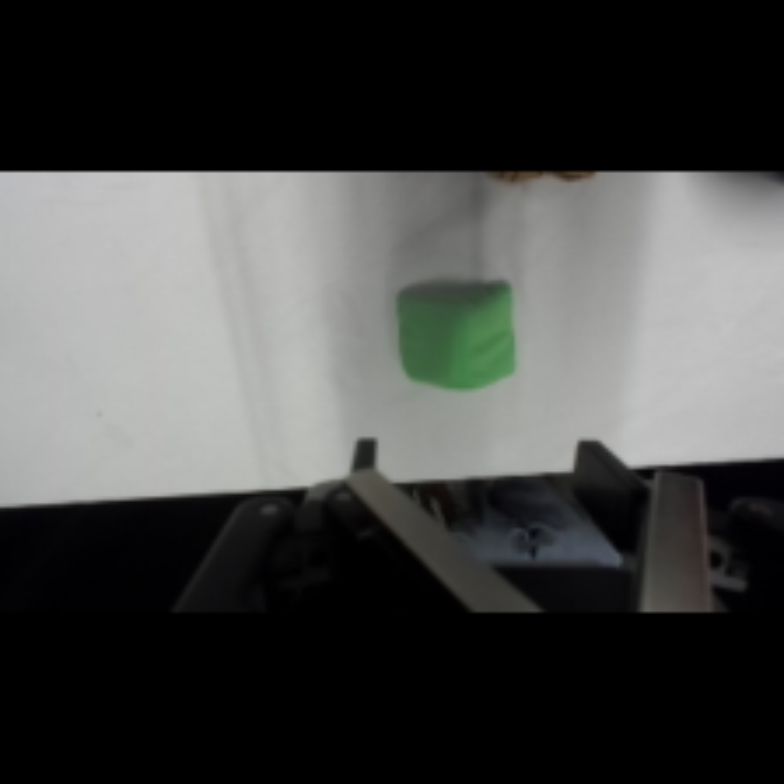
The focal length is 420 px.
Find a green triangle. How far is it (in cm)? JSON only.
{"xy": [456, 334], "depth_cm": 33.8}
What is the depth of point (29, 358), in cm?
39.1
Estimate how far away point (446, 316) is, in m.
0.338
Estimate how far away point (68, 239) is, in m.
0.353
